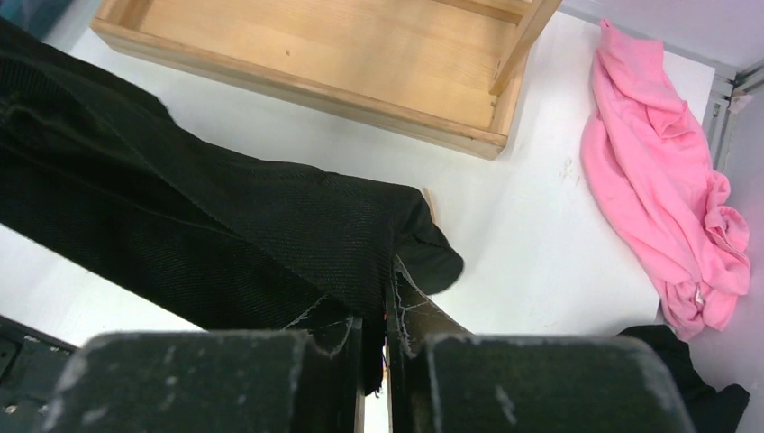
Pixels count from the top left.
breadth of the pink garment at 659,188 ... 0.169 m
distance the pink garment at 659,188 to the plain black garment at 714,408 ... 0.257 m
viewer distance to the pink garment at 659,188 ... 0.505 m
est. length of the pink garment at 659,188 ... 0.408 m
